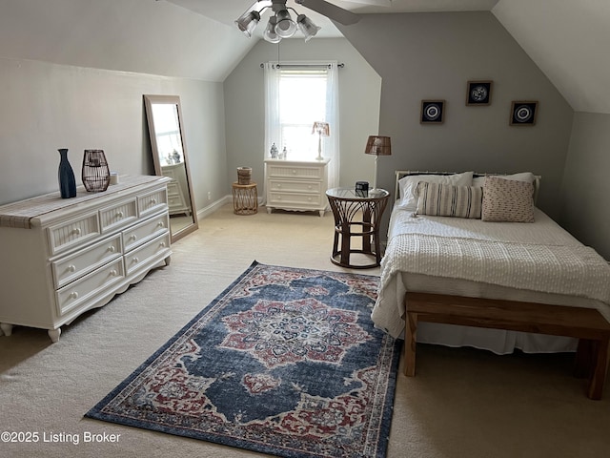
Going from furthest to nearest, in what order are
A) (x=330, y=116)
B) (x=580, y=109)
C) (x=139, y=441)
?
1. (x=330, y=116)
2. (x=580, y=109)
3. (x=139, y=441)

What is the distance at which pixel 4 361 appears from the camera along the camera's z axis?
2.84 metres

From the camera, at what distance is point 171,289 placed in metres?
3.91

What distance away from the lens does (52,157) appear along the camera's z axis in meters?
3.59

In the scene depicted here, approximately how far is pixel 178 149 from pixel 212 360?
308cm

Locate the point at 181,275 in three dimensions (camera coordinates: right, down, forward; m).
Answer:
(-1.10, 0.41, 4.21)

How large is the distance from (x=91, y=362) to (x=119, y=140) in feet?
7.39

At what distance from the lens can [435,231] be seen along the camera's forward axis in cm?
341

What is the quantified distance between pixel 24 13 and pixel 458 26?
11.5ft

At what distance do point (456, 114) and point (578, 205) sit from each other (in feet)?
4.53

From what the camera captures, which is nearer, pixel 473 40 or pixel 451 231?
pixel 451 231

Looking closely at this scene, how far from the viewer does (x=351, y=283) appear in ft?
13.3

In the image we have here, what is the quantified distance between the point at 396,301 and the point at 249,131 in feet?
14.6

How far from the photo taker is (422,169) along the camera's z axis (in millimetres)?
4773

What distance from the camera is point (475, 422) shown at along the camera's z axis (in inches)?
92.9

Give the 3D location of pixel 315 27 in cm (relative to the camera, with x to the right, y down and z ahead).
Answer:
(7, -141, 331)

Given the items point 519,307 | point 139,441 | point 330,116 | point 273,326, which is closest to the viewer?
point 139,441

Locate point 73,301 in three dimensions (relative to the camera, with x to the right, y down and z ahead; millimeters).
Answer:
(-1552, 483, 3174)

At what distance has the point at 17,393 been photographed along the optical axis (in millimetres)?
2535

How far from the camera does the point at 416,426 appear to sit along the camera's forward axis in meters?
2.33

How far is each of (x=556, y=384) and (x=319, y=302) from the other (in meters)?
1.67

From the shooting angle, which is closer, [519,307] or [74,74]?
[519,307]
